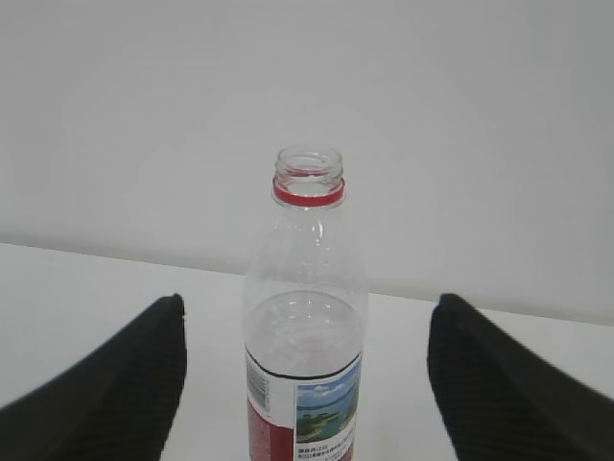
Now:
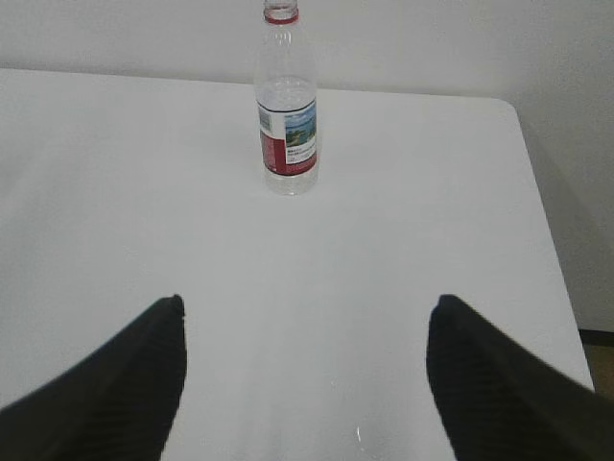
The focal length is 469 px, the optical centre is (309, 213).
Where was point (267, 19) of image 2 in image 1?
[279, 195]
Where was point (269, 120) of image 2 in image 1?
[264, 389]
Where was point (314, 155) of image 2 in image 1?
[349, 449]
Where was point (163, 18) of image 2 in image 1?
[137, 188]
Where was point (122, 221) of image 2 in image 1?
out of view
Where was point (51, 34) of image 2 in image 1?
out of view
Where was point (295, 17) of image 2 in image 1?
[337, 195]
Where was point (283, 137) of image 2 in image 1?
[291, 425]
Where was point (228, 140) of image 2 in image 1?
[197, 382]
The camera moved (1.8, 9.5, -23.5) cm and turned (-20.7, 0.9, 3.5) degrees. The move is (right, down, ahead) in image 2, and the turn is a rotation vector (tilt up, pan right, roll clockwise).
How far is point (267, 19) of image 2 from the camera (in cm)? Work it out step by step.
Match in image 1: (279, 195)
Lens distortion: small
Without the rotation = (279, 195) rotated by (20.7, -0.9, -3.5) degrees = (262, 17)
Shift in x = 262 − 267 = -5 px, too small to triangulate
Depth ≈ 42.2 cm
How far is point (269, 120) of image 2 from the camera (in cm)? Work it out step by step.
Match in image 1: (264, 389)
Lens distortion: small
Without the rotation = (264, 389) rotated by (20.7, -0.9, -3.5) degrees = (265, 215)
Shift in y = 215 − 120 = 95 px
Pixels from centre = 215 − 213 = 2 px
Depth = (focal length × move down − pixels from centre × move ahead) / shift = (469 × 9.5 − 2 × (-23.5)) / 95 = (4455.5 − (-47)) / 95 = 4502.5 / 95 = 47.4 cm
